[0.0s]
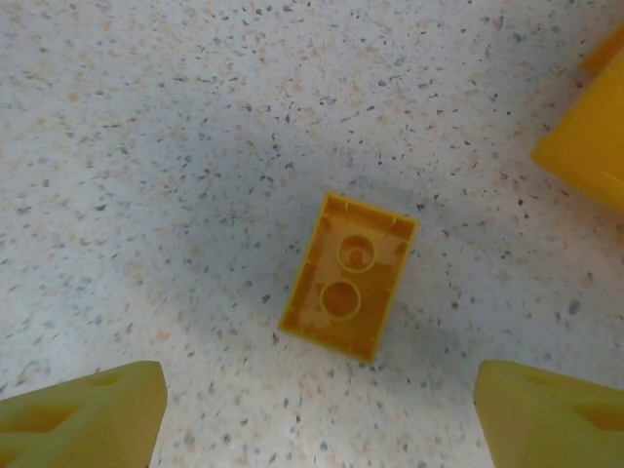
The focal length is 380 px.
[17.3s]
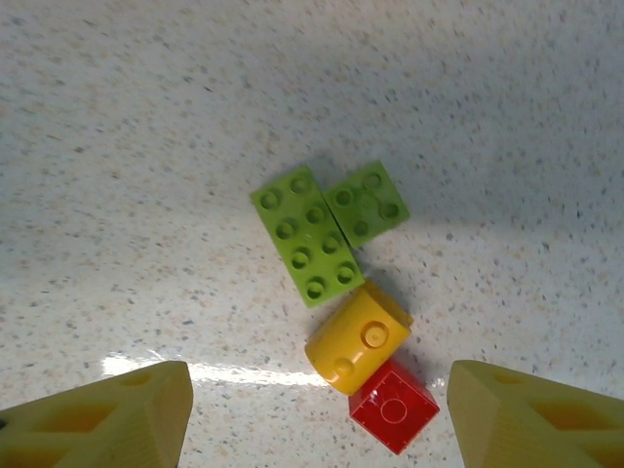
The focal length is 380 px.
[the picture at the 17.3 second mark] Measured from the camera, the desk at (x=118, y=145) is 20.4 centimetres away.
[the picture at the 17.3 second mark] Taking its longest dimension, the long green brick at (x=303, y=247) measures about 6.3 centimetres.
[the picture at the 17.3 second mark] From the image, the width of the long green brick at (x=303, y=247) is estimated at 3.1 centimetres.
